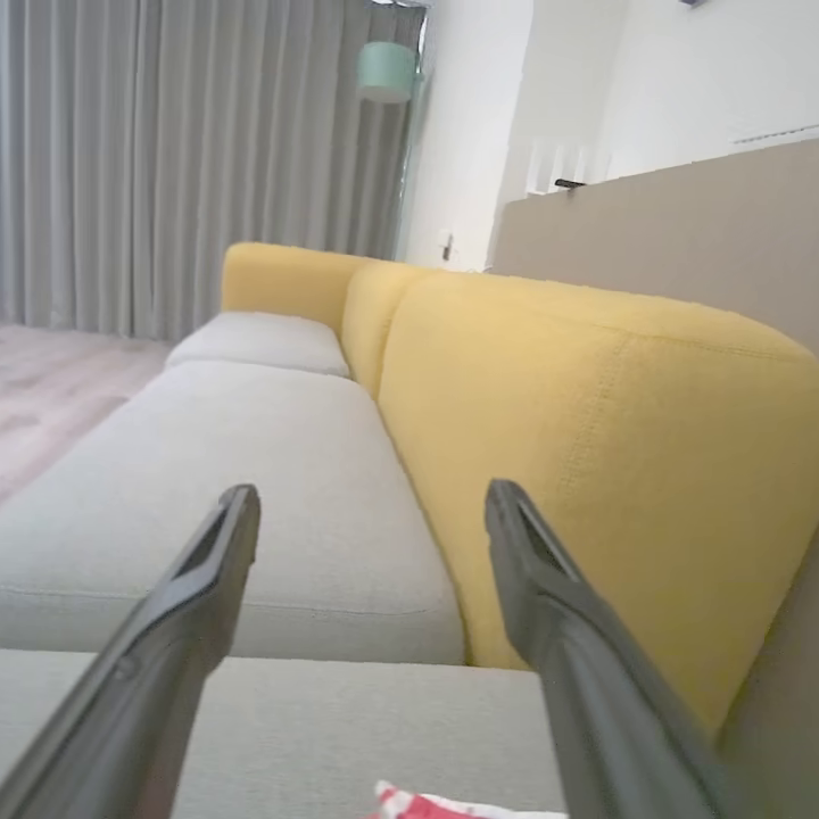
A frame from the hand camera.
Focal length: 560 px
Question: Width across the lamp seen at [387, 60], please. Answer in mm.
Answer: Around 283 mm across.

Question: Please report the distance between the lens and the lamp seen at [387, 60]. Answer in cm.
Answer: The lamp seen at [387, 60] sits about 267.3 cm away.

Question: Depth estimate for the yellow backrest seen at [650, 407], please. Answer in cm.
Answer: I'd estimate 50.2 cm.

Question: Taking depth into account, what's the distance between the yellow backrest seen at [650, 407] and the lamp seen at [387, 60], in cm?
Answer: Just about 286.4 cm.

